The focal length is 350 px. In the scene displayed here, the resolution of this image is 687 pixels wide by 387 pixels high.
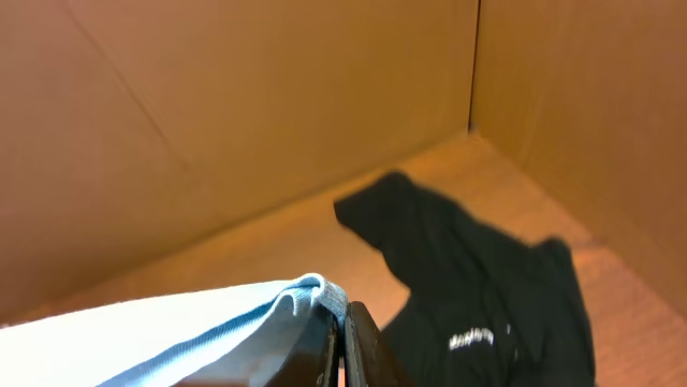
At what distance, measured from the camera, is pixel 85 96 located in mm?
533

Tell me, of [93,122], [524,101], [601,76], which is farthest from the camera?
[524,101]

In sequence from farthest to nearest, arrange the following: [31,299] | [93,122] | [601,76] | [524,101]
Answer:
1. [31,299]
2. [524,101]
3. [93,122]
4. [601,76]

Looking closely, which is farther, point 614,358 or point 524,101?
point 524,101

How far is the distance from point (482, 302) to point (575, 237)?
0.234m

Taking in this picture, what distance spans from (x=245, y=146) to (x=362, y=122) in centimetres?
25.8

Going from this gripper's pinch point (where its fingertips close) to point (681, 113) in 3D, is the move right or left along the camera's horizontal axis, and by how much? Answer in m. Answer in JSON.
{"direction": "right", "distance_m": 0.431}

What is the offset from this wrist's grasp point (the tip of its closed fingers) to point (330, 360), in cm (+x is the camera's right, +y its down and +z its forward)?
(-0.2, -0.3, -3.0)

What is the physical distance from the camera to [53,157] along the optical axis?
22.72 inches

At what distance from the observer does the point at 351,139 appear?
79.6 cm

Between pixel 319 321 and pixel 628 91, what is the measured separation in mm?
604

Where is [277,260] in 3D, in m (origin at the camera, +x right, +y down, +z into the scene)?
(-0.137, 0.150, 0.760)

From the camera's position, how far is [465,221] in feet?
2.332

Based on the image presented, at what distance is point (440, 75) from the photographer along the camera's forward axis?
76.6cm

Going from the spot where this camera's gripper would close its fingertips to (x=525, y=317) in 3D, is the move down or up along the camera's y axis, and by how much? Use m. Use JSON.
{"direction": "down", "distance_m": 0.171}

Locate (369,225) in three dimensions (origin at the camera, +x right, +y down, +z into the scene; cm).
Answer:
(6.4, 7.3, 76.4)

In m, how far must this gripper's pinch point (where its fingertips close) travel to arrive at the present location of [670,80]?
0.564

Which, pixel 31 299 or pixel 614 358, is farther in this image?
pixel 31 299

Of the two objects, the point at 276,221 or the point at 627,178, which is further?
the point at 276,221

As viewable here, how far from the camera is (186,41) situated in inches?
21.02

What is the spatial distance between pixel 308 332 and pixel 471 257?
647 mm

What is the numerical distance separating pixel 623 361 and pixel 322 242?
545 millimetres

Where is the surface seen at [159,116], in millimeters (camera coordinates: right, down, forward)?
(-312, -130, 598)

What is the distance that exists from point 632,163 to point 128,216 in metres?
0.905

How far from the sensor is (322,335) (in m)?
0.071

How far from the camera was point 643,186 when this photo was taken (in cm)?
52.1

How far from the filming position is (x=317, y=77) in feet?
2.162
